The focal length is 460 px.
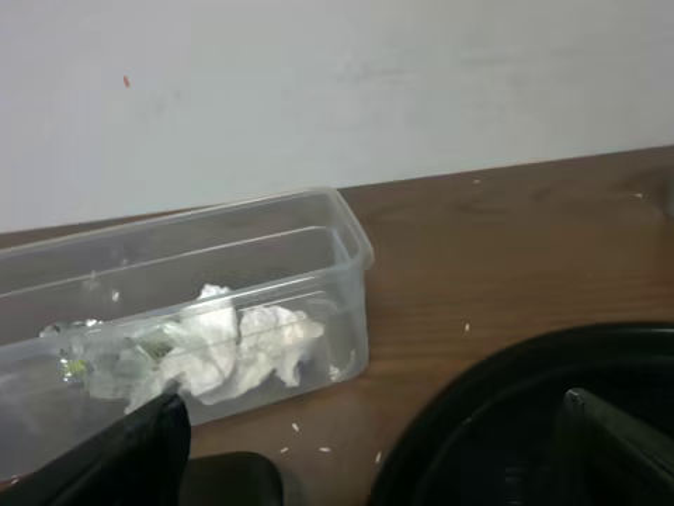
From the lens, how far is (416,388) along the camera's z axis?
0.31m

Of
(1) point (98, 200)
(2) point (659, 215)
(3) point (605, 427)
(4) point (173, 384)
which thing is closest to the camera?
(3) point (605, 427)

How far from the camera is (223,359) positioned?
295 mm

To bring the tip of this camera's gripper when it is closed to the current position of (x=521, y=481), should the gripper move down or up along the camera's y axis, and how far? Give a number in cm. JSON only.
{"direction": "down", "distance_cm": 9.0}

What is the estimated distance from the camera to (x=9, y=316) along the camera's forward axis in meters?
0.36

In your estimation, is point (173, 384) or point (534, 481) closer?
point (534, 481)

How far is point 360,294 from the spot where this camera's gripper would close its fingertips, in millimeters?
197

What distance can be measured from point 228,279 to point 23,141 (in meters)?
0.34

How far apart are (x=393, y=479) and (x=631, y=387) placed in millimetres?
165

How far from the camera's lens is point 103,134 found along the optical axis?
0.55m

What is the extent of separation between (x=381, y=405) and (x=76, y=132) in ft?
1.54

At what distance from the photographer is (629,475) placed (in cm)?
6.7

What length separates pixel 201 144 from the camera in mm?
558

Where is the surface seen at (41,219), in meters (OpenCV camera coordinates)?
(-0.364, -0.041, 0.594)

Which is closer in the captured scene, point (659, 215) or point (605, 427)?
point (605, 427)

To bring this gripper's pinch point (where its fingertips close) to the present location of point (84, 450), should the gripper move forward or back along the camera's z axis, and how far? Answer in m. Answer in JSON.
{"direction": "back", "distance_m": 0.024}

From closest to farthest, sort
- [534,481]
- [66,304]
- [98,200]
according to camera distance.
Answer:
[534,481] < [66,304] < [98,200]

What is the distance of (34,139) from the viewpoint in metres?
0.54

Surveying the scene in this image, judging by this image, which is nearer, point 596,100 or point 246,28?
point 246,28

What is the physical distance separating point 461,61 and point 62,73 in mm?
439

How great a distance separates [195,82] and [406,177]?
274mm

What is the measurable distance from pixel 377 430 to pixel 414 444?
0.03 metres

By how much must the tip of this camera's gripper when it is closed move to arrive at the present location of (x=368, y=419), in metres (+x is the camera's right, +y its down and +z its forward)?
(0.013, 0.073, 0.198)

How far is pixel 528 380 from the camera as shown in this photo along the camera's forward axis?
0.29 m

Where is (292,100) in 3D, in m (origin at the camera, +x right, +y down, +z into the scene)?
(-0.050, -0.178, 0.538)

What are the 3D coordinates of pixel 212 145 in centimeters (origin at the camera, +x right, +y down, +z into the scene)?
(-14.7, -12.8, 55.9)

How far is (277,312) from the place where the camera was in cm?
28.3
